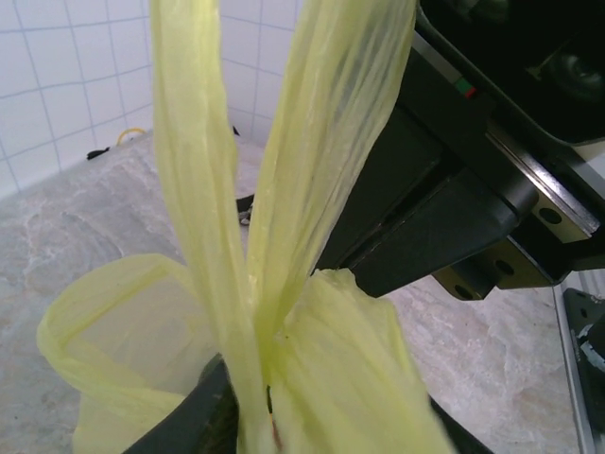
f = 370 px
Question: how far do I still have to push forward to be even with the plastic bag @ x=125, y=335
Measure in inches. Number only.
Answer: 7.5

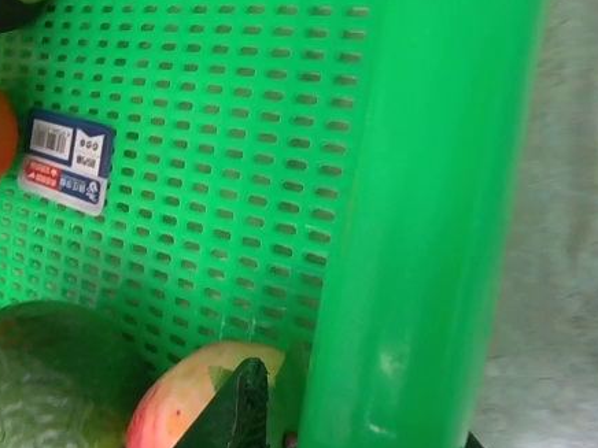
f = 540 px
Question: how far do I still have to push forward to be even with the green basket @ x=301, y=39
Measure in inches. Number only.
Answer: 3.7

